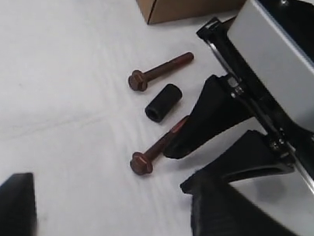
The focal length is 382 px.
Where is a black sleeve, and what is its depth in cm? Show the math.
Location: (163, 101)
Opposite edges: (149, 119), (177, 86)
Size in the image = sqrt((177 - 149)^2 + (119 - 86)^2) = 43 px
Actual size: about 3.9 cm
Depth = focal length * actual size / size in the image = 382 * 3.9 / 43 = 34.6 cm
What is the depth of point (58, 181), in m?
0.297
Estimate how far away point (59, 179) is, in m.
0.299
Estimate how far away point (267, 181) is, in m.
0.320
